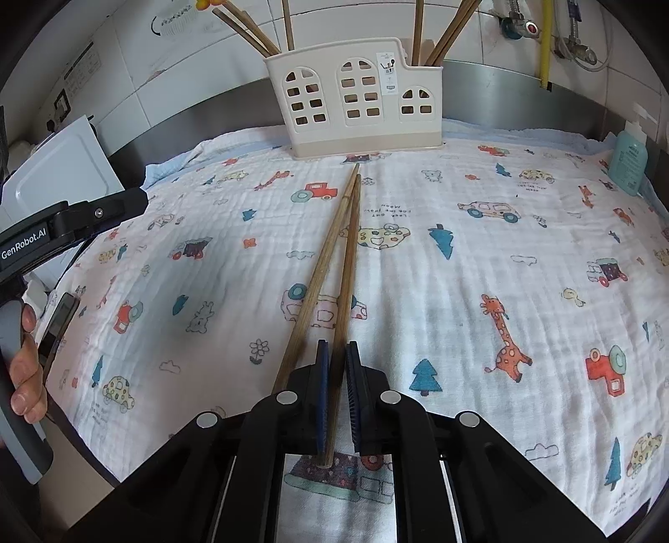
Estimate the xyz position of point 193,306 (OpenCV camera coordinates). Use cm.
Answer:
(-10.5, 1.7, 17.3)

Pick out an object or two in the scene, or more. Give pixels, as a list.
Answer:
- teal plastic bottle [627,161]

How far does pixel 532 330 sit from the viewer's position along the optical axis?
114mm

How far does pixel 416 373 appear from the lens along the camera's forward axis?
0.116 meters

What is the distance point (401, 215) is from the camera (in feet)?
0.627

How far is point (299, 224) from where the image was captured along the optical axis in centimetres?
20.8

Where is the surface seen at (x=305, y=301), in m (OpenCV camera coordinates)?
(-0.017, 0.010, 0.153)

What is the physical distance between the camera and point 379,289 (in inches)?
5.98

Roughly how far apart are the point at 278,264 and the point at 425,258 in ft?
0.332

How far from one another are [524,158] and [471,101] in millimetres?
147

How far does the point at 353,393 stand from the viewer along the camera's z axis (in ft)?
0.283

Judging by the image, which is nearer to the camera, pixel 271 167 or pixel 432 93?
pixel 432 93

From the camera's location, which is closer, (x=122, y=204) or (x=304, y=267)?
(x=122, y=204)

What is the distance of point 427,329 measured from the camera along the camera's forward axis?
130 mm

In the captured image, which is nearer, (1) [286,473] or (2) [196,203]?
(1) [286,473]

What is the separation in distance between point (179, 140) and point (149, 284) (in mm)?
371

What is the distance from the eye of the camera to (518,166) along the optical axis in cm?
22.2

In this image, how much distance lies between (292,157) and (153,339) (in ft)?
0.883
